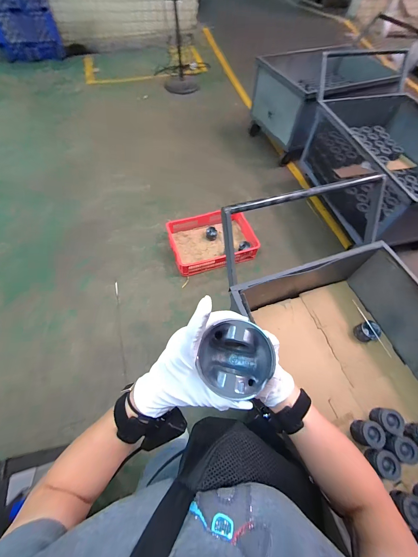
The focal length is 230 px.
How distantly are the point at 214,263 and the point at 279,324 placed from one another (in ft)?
2.138

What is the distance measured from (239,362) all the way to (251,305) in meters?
0.855

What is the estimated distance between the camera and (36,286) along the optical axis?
1.897 m

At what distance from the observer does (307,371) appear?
41.88 inches

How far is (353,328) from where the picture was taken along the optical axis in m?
1.140

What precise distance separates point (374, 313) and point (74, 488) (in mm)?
1341

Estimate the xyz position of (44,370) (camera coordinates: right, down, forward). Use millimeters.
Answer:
(-942, 527, 1338)

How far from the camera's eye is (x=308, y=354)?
110.3 centimetres

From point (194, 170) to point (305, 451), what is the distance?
8.156 feet

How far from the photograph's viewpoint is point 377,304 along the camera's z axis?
115.8cm

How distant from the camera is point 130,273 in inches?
68.43

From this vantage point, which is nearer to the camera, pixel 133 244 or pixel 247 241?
pixel 247 241

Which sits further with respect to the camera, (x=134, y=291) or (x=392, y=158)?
(x=392, y=158)

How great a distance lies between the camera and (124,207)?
2.030 meters

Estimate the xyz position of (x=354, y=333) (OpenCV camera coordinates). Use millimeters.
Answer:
(703, 264, 1131)

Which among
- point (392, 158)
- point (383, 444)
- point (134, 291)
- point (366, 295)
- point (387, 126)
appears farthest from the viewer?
point (387, 126)

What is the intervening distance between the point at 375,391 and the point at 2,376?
2017 millimetres

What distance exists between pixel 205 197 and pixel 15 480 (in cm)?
200.3

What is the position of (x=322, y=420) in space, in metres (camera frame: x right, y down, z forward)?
(0.168, 0.211, 0.347)

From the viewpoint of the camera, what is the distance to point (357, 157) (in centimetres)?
173.3

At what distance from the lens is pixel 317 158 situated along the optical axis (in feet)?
6.120

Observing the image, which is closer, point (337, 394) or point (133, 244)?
point (337, 394)

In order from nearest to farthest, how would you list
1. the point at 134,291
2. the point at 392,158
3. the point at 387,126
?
the point at 134,291 < the point at 392,158 < the point at 387,126
